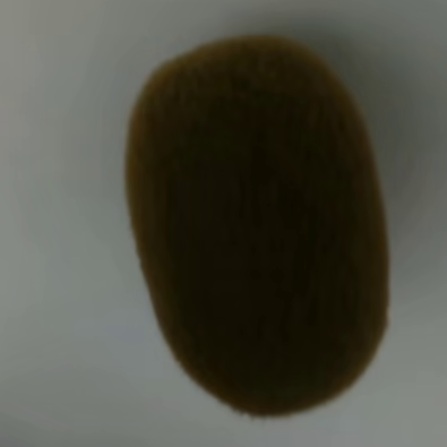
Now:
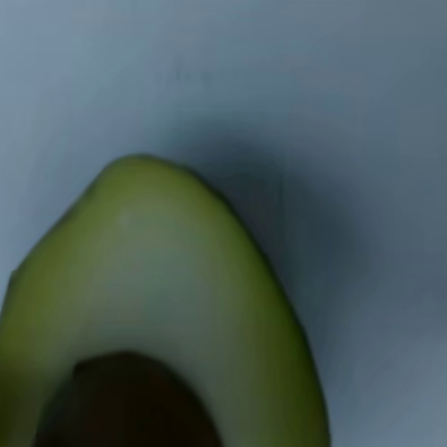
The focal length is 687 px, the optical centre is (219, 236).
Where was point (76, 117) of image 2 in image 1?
out of view
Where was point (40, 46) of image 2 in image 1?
out of view
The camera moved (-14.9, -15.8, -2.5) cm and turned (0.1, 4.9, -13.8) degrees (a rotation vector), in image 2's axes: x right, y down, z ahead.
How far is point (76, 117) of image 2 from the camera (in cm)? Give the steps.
In image 1: out of view, so can't triangulate
Estimated depth ≈ 14.5 cm
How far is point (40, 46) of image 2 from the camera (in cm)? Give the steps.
In image 1: out of view, so can't triangulate
Estimated depth ≈ 14.0 cm
